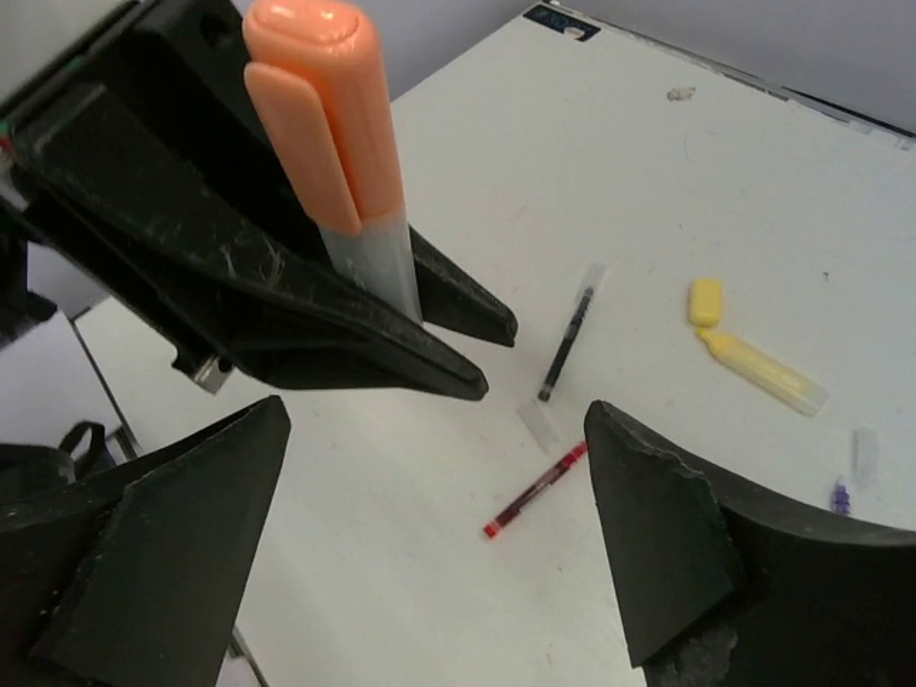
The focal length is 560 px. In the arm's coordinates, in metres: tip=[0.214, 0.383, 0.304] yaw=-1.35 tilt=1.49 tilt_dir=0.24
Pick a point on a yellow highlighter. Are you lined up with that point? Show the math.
Yellow highlighter: at (754, 365)
Spot straight below the gripper: (528, 605)
Offset right in the image ≈ 0.184 m
Offset up in the image ≈ 0.161 m
Image right, in the arm's axes = (cos(yaw), sin(yaw)) = (cos(-1.35), sin(-1.35)) = (0.219, -0.976)
Image up, in the arm's axes = (-sin(yaw), cos(yaw)) = (0.976, 0.219)
Move = offset right × image right + offset up × image up = 0.184 × (0.219, -0.976) + 0.161 × (0.976, 0.219) = (0.197, -0.144) m
New position = tip + move = (0.214, 0.383) + (0.197, -0.144) = (0.411, 0.239) m
Distance to move = √(0.197² + (-0.144)²) = 0.244 m
Lined up (within 0.02 m)? 0.244 ≥ 0.02, so no
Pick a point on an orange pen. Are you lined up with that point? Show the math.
Orange pen: at (317, 85)
Spot straight below the gripper: (528, 605)
Offset right in the image ≈ 0.000 m
Offset up in the image ≈ 0.016 m
Image right, in the arm's axes = (cos(yaw), sin(yaw)) = (cos(-1.35), sin(-1.35)) = (0.219, -0.976)
Image up, in the arm's axes = (-sin(yaw), cos(yaw)) = (0.976, 0.219)
Move = offset right × image right + offset up × image up = 0.000 × (0.219, -0.976) + 0.016 × (0.976, 0.219) = (0.016, 0.004) m
New position = tip + move = (0.214, 0.383) + (0.016, 0.004) = (0.230, 0.387) m
Distance to move = √(0.016² + 0.004²) = 0.016 m
Lined up (within 0.02 m)? 0.016 < 0.02, so yes
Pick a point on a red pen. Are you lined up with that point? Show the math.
Red pen: at (570, 458)
Spot straight below the gripper: (528, 605)
Offset right in the image ≈ 0.039 m
Offset up in the image ≈ 0.099 m
Image right, in the arm's axes = (cos(yaw), sin(yaw)) = (cos(-1.35), sin(-1.35)) = (0.219, -0.976)
Image up, in the arm's axes = (-sin(yaw), cos(yaw)) = (0.976, 0.219)
Move = offset right × image right + offset up × image up = 0.039 × (0.219, -0.976) + 0.099 × (0.976, 0.219) = (0.105, -0.016) m
New position = tip + move = (0.214, 0.383) + (0.105, -0.016) = (0.319, 0.367) m
Distance to move = √(0.105² + (-0.016)²) = 0.106 m
Lined up (within 0.02 m)? 0.106 ≥ 0.02, so no
